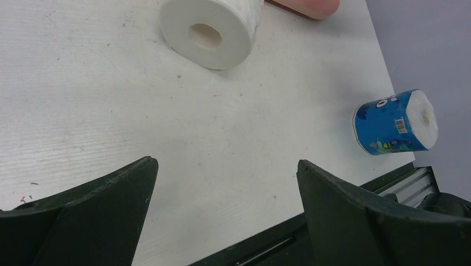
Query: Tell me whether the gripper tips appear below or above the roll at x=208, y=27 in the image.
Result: Below
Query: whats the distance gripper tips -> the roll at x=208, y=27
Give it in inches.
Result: Around 7.4 in
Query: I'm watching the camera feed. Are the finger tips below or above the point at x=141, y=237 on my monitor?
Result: Above
